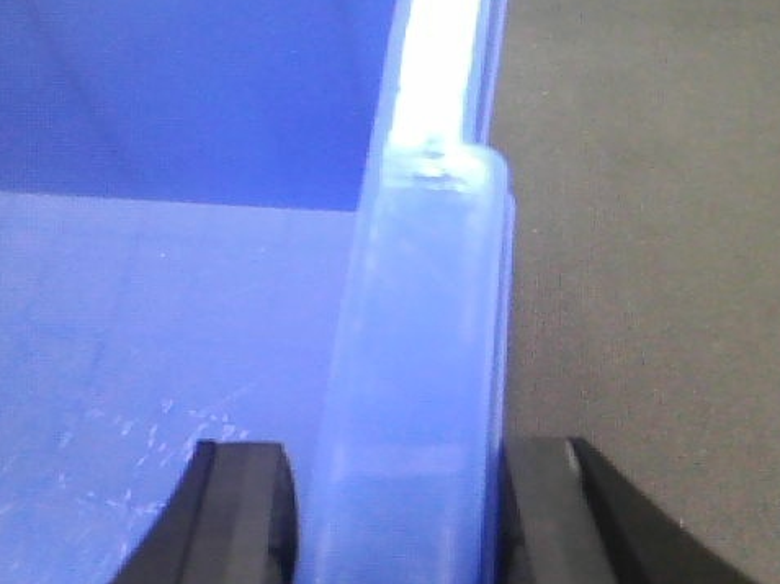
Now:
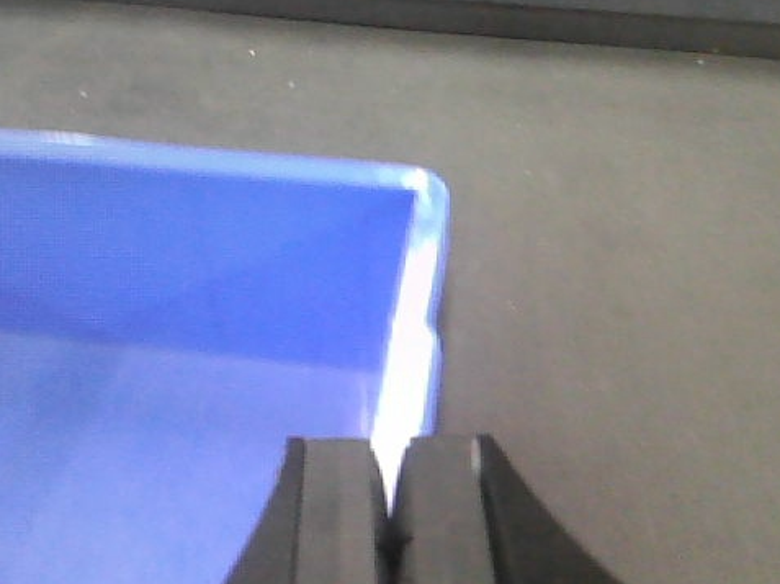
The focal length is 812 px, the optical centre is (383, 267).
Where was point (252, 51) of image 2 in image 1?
out of view
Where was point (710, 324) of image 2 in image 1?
[735, 234]
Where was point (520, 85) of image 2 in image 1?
[533, 2]
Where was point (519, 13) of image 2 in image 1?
out of view
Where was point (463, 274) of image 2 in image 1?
hidden
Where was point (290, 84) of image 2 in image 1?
hidden
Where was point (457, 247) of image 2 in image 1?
hidden
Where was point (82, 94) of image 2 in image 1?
hidden
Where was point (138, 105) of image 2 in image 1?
hidden
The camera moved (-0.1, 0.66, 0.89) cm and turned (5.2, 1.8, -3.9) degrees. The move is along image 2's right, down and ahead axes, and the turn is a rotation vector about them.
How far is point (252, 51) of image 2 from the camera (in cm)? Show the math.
Match in image 1: out of view, so can't triangulate
Depth by eye ≈ 89.5 cm
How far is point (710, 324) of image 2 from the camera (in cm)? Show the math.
Match in image 1: (735, 234)
Lens distortion: small
Corrected for the turn = (735, 234) rotated by (-5.2, -1.8, 3.9) degrees = (705, 331)
Disparity in y = 331 - 324 = 7 px, too small to triangulate
Depth by eye ≈ 61.6 cm
